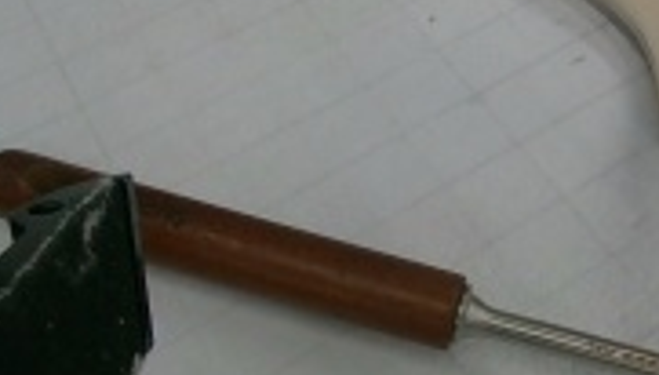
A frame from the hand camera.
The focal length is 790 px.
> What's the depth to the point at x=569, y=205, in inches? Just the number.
7.8
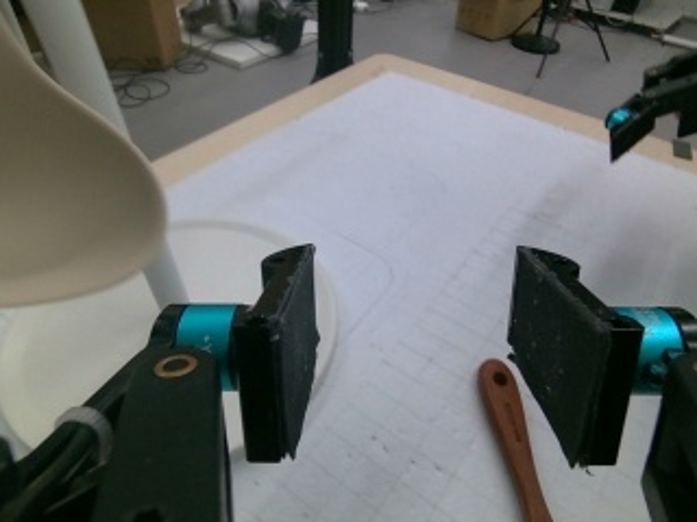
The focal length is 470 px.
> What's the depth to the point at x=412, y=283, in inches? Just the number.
14.2
